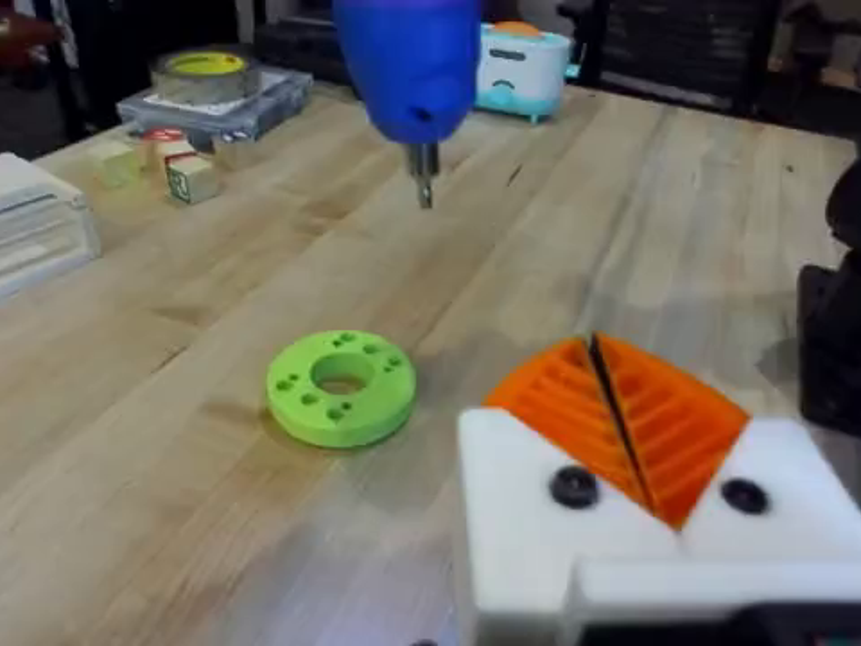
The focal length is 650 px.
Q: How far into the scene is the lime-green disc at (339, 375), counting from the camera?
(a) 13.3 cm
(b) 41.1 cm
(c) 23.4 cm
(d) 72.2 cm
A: (b) 41.1 cm
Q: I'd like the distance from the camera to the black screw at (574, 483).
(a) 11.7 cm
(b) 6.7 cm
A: (a) 11.7 cm
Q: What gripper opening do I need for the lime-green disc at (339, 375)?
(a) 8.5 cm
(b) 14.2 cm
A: (a) 8.5 cm
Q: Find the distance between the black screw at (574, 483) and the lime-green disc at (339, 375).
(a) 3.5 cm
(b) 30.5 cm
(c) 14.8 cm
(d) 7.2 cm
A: (b) 30.5 cm
